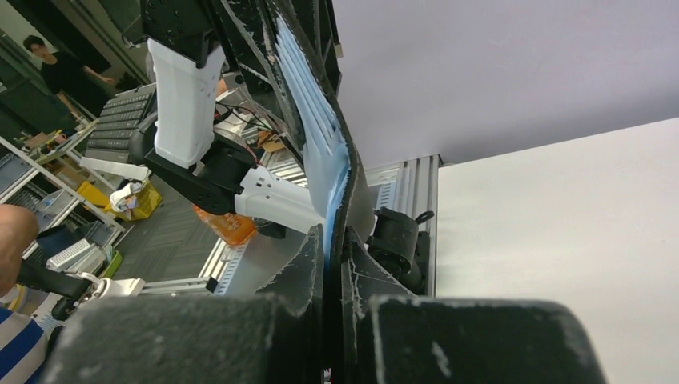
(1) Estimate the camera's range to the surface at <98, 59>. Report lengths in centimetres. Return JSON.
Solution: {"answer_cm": 447.0}
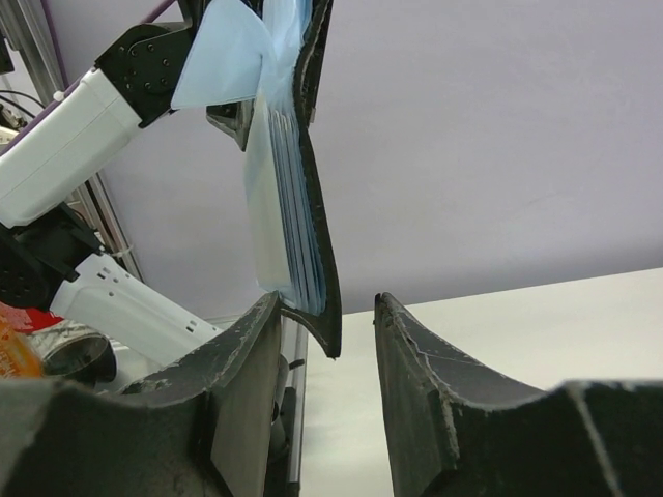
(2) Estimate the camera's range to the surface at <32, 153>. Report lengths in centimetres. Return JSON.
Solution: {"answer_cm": 37.3}
